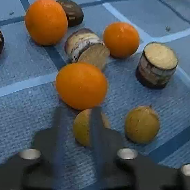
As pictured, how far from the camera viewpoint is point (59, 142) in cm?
9.4

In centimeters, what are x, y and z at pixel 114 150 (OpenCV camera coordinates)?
(0.9, 2.4, 8.9)

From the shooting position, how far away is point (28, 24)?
0.189 meters

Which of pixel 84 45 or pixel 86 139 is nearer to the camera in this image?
pixel 86 139

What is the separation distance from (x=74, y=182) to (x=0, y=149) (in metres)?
0.057

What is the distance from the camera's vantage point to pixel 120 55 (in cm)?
20.1

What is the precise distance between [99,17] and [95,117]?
179 mm

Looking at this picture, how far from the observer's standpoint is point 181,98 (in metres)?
0.186

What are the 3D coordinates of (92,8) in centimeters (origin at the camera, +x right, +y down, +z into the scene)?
(-0.2, -11.5, 26.5)

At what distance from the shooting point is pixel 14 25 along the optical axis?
8.86 inches

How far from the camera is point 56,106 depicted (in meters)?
0.167

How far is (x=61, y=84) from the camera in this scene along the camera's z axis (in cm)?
15.2

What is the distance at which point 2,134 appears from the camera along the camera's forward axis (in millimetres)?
144

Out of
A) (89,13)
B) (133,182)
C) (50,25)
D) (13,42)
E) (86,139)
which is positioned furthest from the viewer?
(89,13)

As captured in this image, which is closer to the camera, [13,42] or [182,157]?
[182,157]

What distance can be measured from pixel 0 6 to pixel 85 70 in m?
0.184

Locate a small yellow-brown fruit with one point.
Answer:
(85,128)

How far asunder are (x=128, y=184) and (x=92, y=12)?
0.762ft
